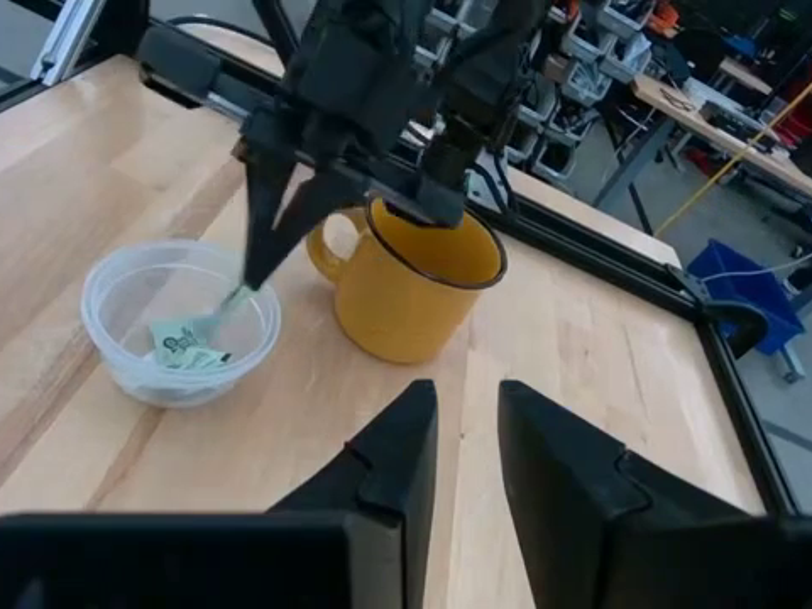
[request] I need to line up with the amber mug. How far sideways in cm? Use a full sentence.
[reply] The left-right offset of the amber mug with respect to the end effector is 0.9 cm to the left.
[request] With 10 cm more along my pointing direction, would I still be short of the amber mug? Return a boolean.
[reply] true
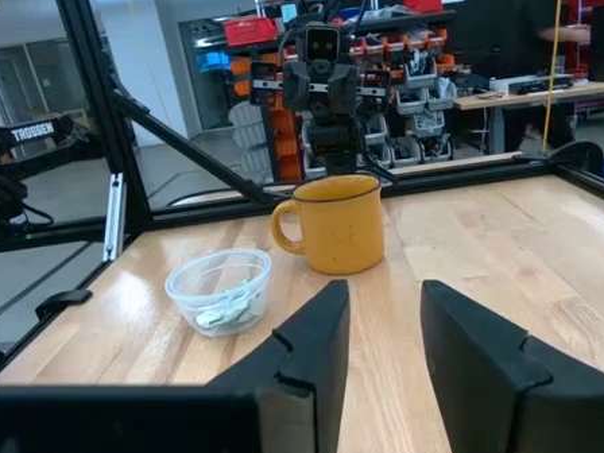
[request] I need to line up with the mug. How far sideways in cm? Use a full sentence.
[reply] The left-right offset of the mug with respect to the end effector is 1.9 cm to the left.
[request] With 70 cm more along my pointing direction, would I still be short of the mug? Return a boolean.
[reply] false
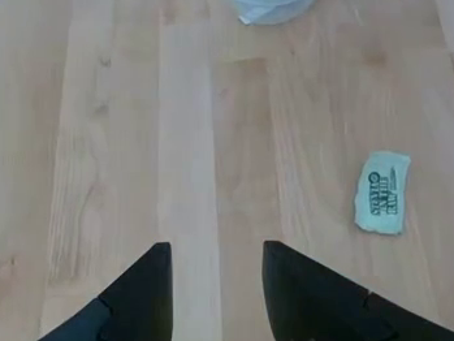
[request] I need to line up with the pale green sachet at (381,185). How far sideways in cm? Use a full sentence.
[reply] The left-right offset of the pale green sachet at (381,185) with respect to the end effector is 13.5 cm to the right.
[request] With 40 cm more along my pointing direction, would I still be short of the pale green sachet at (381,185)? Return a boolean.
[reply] false
